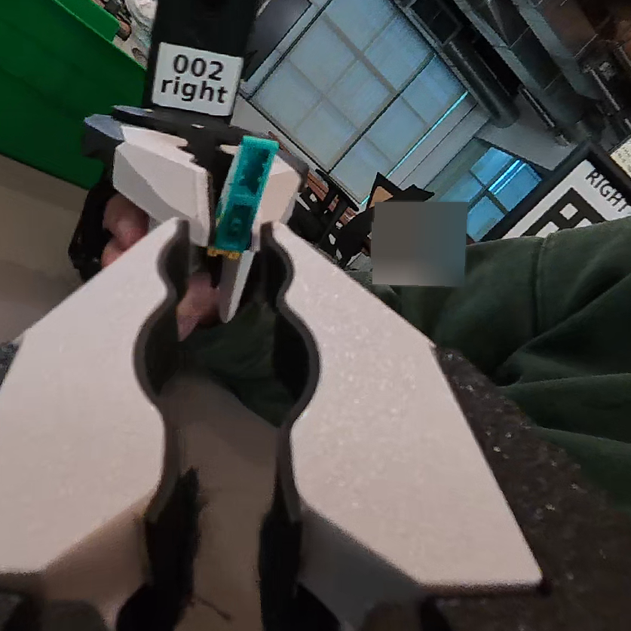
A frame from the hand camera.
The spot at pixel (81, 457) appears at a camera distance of 0.073 metres.
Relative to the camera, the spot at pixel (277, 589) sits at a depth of 0.242 metres.
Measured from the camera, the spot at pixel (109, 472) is 0.072 metres away.
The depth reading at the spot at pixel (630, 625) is 0.067 metres.
